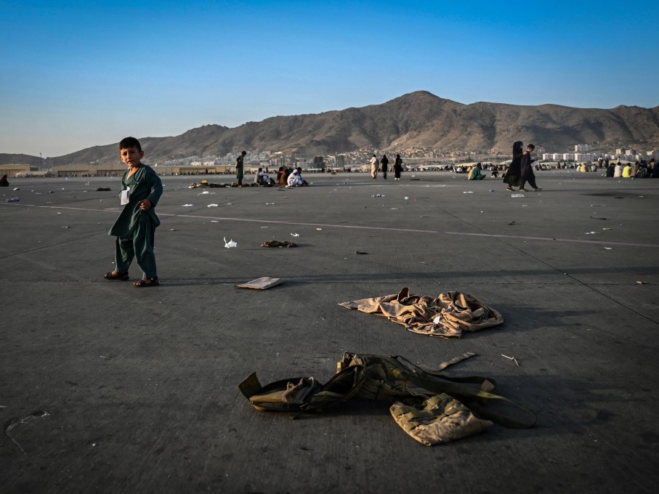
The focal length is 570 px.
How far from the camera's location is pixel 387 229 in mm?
12232

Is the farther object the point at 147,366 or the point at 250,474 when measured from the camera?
the point at 147,366

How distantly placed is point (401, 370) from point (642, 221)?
12.0 metres

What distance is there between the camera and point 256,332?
4.83 metres

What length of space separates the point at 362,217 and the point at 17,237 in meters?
7.95

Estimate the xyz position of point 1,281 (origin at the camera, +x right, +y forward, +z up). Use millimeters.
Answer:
(-4015, 6921, -422)

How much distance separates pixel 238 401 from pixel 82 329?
222cm

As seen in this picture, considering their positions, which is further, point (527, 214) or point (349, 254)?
point (527, 214)

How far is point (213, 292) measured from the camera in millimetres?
6394

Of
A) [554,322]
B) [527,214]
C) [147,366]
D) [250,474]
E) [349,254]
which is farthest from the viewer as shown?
[527,214]

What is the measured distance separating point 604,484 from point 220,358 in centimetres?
259

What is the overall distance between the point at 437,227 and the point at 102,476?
1061cm

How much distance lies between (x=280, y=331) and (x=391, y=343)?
0.96m

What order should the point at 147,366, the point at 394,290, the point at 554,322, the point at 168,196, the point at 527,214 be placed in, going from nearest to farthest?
the point at 147,366 < the point at 554,322 < the point at 394,290 < the point at 527,214 < the point at 168,196

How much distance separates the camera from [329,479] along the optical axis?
257 centimetres

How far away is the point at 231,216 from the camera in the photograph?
1579cm

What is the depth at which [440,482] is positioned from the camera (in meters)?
2.55

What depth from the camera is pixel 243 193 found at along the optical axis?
27402 mm

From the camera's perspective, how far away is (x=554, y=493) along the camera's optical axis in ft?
8.11

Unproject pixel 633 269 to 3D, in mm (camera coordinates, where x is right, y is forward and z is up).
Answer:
(3898, 7483, -285)

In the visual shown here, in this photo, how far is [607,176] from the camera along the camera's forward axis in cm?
4372

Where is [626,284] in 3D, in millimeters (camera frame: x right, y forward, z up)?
(3360, 6590, -423)
